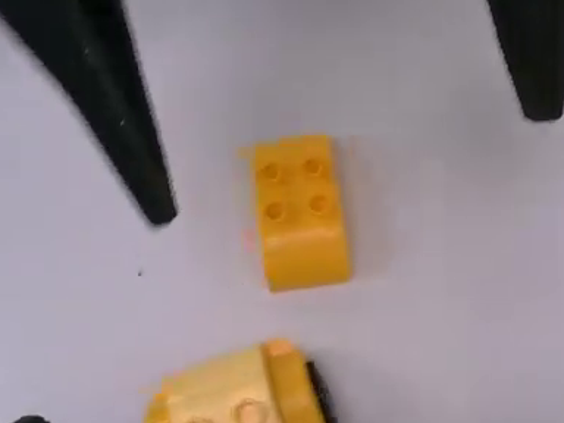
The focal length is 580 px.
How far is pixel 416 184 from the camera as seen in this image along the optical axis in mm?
234

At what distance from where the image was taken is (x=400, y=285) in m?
0.220

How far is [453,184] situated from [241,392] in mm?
119

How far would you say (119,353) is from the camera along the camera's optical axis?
0.227 metres

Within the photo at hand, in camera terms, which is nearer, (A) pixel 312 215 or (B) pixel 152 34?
(A) pixel 312 215

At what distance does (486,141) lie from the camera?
0.774 ft

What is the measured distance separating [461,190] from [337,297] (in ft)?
0.220

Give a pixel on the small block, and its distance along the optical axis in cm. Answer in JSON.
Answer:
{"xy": [303, 212], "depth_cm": 21.2}

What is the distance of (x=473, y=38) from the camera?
25.5 cm

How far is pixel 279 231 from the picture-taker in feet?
0.686

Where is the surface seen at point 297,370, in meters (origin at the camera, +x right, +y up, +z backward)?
(0.005, -0.053, -0.190)

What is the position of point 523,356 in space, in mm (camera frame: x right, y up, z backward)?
(89, -53, -203)

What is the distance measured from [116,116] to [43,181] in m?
0.156

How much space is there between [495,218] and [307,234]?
77 mm

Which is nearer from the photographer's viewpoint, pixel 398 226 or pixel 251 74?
pixel 398 226

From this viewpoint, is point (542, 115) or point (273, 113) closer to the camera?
point (542, 115)

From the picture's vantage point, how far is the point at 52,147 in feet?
0.872

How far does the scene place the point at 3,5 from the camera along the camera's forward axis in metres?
0.109
